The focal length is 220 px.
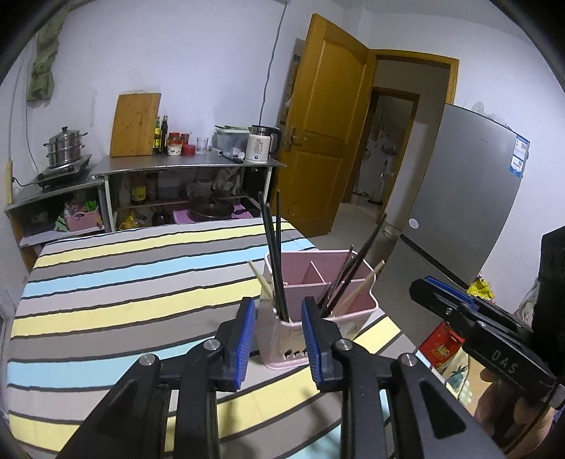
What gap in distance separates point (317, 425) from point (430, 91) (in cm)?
324.9

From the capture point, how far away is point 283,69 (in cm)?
133.0

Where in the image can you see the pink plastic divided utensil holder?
[339, 307]

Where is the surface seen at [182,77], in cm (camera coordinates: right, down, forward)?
(-66.3, -115.2, 102.5)

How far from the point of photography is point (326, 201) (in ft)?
6.370

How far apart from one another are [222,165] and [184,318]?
1012mm

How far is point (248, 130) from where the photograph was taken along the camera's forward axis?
1.291m

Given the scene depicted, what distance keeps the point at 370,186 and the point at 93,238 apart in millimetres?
3968

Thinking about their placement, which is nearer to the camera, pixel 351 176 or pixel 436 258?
pixel 436 258

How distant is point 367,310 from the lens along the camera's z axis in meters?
0.259

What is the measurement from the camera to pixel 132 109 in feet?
3.094

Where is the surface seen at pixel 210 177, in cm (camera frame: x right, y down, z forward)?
(-51.6, -51.7, 150.4)

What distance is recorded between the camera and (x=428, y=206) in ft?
2.860

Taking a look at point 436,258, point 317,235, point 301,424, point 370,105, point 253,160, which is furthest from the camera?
point 370,105

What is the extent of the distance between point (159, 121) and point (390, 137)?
3513 millimetres

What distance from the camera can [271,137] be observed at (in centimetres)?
122.7

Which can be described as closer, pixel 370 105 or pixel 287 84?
pixel 287 84

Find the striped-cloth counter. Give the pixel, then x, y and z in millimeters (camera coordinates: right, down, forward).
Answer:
(123, 282), at (-301, 70, 334)

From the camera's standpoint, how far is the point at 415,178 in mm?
2320
